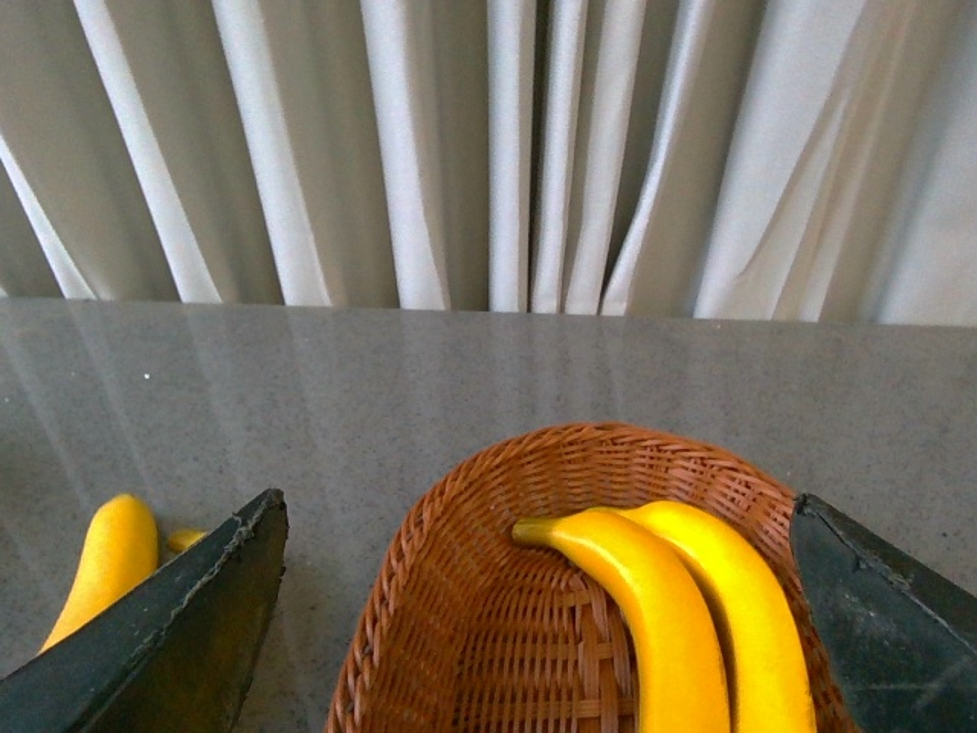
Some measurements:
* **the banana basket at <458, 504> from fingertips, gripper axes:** 2.6 centimetres left, 17.0 centimetres down, 18.9 centimetres forward
